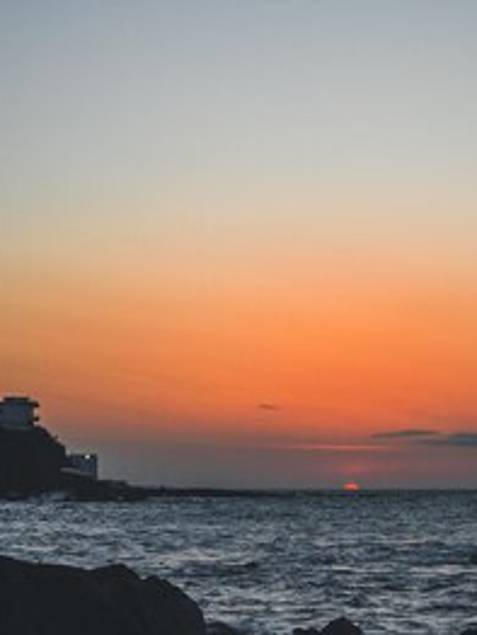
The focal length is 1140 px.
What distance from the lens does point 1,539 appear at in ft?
190

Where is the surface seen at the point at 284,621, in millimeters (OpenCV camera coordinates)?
(1102, 7551, 27693)

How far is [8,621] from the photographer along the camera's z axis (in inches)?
277

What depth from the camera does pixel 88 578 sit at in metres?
7.76

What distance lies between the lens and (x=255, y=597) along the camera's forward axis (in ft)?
109

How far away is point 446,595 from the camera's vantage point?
112 feet

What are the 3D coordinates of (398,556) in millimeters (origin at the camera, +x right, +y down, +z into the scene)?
(7396, 11111, 51911)

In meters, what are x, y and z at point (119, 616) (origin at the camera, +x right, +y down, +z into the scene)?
(-0.79, 1.97, 7.43)

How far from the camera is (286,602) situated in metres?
32.1

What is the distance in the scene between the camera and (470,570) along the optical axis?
141 ft

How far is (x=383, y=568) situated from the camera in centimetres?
4444

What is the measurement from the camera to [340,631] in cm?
1718
